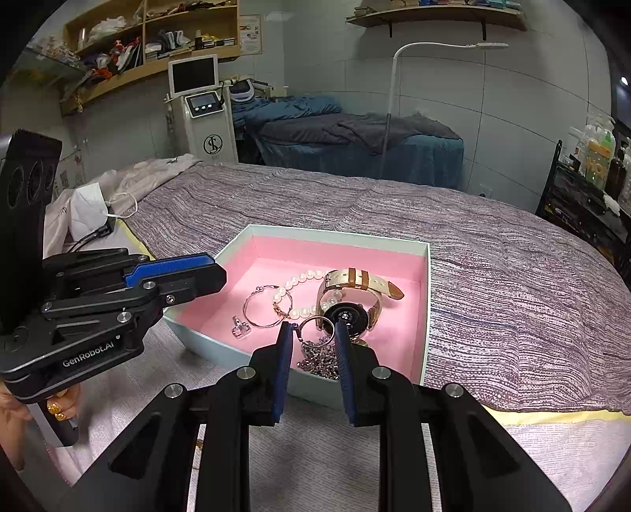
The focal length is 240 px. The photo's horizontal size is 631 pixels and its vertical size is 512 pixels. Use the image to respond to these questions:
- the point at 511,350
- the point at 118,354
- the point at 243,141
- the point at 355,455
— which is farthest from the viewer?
the point at 243,141

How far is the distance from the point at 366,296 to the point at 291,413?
129 millimetres

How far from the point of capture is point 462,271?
23.5cm

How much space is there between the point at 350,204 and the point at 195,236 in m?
0.256

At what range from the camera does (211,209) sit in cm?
41.0

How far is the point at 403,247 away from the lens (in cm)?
21.8

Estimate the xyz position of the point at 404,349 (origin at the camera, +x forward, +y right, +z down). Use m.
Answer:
(0.178, 0.072, 0.068)

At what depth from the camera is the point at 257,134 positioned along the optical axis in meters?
1.539

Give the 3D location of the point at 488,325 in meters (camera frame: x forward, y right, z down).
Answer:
(0.176, 0.158, 0.055)

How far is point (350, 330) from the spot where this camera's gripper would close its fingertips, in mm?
70

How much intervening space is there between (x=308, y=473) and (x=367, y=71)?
2026mm

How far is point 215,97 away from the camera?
1.197m

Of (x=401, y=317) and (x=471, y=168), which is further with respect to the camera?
(x=471, y=168)

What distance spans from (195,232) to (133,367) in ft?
0.793

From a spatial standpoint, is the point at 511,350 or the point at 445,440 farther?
the point at 511,350

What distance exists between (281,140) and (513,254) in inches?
54.77

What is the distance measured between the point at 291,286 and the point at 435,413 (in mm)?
199

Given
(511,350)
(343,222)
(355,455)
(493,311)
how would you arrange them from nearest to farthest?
1. (355,455)
2. (511,350)
3. (493,311)
4. (343,222)

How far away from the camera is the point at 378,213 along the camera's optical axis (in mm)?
354

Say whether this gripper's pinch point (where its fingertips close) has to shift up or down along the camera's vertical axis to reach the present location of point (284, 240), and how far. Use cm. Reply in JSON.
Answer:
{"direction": "up", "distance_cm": 6.4}

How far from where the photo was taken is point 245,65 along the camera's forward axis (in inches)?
75.20

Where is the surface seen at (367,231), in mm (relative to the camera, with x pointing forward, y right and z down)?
(319, 70, -45)

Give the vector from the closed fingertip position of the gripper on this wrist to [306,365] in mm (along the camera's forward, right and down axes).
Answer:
(49, -8, 41)

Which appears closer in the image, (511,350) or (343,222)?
(511,350)

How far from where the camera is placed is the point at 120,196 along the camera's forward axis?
1.460 feet

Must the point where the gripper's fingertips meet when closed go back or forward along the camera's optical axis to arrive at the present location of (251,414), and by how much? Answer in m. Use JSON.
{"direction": "back", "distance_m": 0.065}

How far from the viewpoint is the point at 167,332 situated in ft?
0.683
